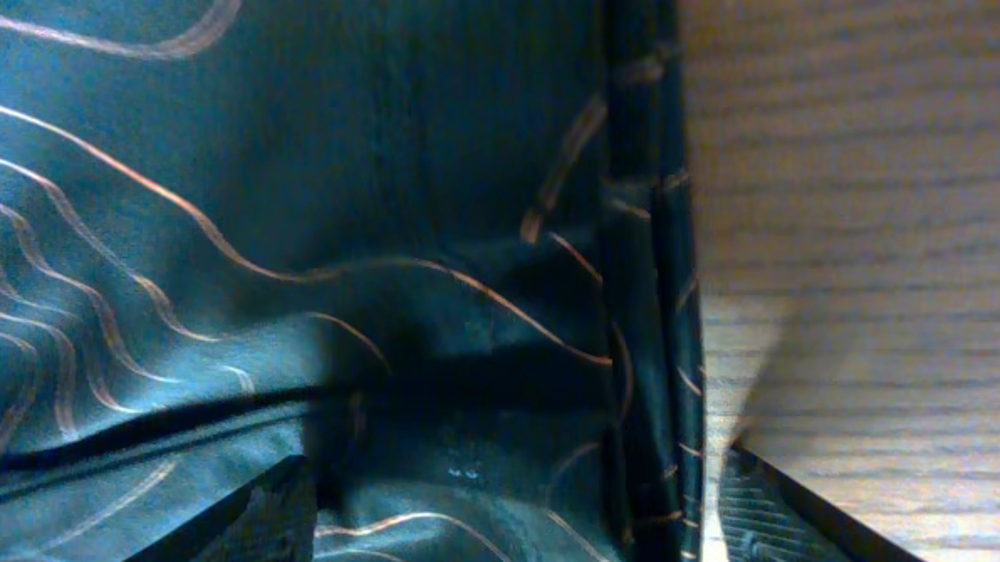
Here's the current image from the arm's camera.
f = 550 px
In the tool frame, the fabric seen at (334, 192) is offset from the fingertips by 0.02 meters left, 0.05 meters up and 0.00 meters back.
